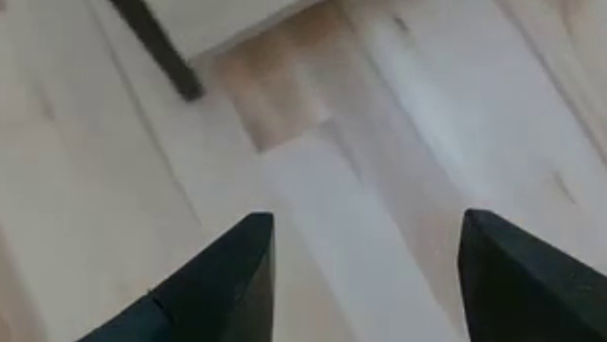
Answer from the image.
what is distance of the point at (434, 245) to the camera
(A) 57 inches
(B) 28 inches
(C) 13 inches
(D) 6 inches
(C)
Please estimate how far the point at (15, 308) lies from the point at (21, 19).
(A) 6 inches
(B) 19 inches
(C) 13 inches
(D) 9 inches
(A)
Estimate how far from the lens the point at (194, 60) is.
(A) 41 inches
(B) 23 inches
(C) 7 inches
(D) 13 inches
(D)
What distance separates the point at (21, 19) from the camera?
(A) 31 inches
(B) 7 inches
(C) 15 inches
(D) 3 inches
(C)
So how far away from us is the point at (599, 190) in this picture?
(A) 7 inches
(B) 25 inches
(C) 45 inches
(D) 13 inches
(D)
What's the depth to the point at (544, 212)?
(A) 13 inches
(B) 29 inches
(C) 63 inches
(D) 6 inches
(A)
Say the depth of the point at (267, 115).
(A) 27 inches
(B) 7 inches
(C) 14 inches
(C)
